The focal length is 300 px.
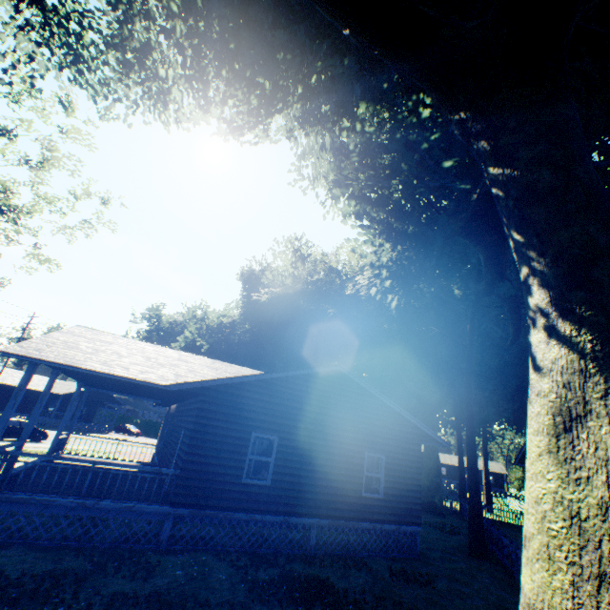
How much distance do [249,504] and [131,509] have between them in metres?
3.57

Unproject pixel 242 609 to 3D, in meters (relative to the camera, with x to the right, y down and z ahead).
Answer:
(-1.36, 6.65, 6.66)

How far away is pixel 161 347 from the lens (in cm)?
1499

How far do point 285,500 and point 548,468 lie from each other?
8.43m

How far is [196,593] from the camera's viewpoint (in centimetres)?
698

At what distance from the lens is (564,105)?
7.54m

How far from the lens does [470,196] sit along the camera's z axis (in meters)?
14.2

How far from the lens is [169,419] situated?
21.3m

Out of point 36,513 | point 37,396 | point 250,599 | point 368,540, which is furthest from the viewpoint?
point 37,396

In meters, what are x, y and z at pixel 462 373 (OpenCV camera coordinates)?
(9.07, 3.92, 17.53)

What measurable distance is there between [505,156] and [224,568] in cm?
1344

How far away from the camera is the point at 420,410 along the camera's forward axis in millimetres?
28344

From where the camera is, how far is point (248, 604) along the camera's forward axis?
688 centimetres

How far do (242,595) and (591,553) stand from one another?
23.3ft

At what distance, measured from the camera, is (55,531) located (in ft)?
26.8

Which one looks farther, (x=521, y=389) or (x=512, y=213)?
(x=521, y=389)

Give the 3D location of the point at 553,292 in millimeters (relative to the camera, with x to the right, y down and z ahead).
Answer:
(5228, -271, 6422)

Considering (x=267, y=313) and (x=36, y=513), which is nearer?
(x=36, y=513)

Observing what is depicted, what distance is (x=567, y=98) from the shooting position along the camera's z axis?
765 centimetres

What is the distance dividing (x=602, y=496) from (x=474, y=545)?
1309cm

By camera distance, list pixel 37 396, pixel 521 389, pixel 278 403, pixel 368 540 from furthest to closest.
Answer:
pixel 37 396 > pixel 521 389 > pixel 368 540 > pixel 278 403

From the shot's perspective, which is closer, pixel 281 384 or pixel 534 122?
pixel 534 122

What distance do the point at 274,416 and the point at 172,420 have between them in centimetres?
987
